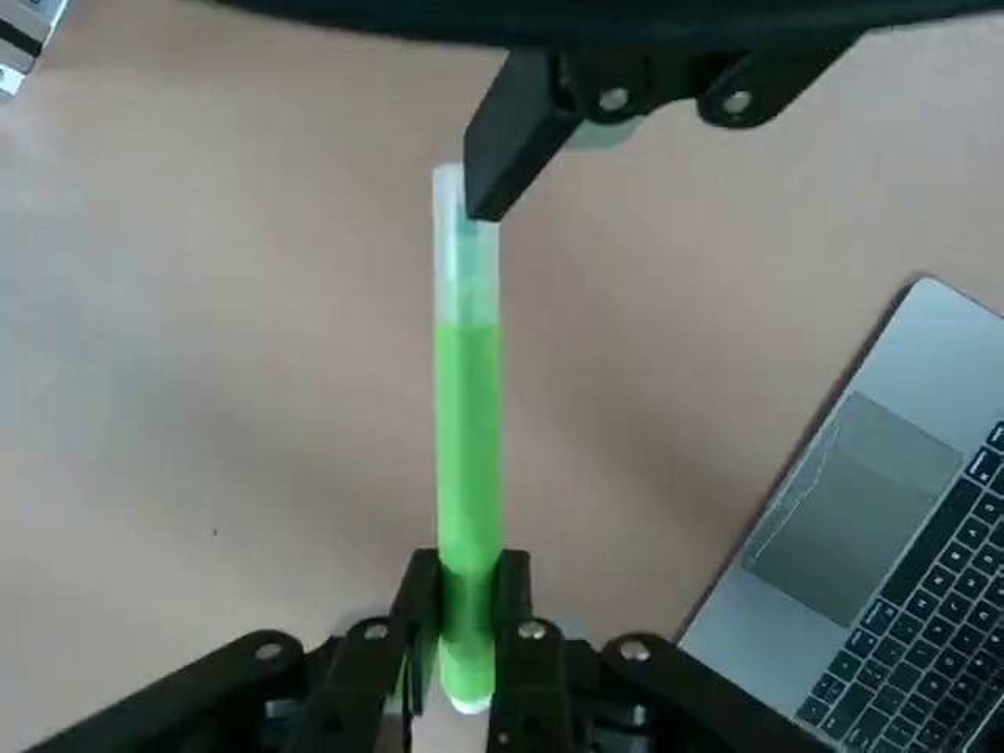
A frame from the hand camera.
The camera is 40.1 centimeters above the table.
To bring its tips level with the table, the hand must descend 25.1 centimeters.
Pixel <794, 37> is 34.9 centimeters above the table.
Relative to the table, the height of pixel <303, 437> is 0.0 centimeters.
